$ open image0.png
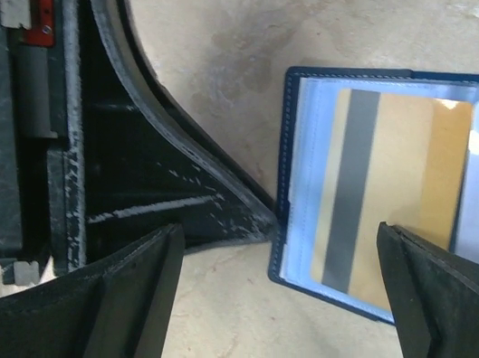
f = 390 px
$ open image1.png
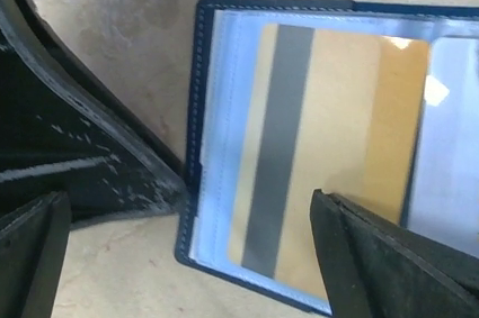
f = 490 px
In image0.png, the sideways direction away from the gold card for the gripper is left.
